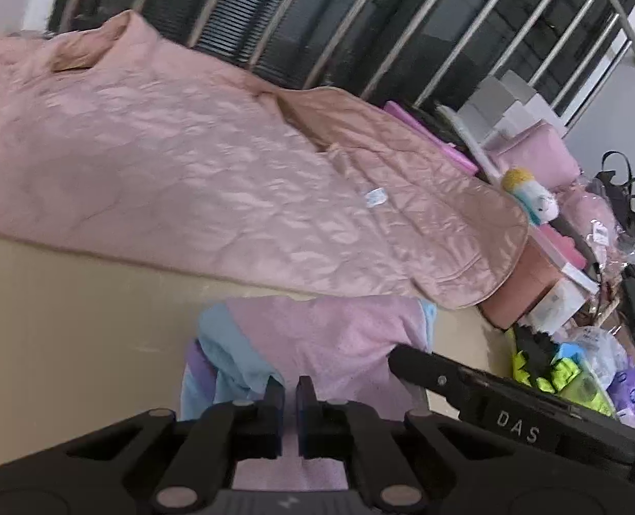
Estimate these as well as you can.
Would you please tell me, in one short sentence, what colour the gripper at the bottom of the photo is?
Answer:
The gripper is black.
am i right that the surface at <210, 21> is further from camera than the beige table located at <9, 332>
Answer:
Yep
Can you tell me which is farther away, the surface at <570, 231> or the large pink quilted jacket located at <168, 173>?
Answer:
surface at <570, 231>
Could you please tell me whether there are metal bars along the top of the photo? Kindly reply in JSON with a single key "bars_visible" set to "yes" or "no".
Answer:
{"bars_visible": "yes"}
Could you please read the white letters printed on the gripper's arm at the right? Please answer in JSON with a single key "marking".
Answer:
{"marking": "DAS"}
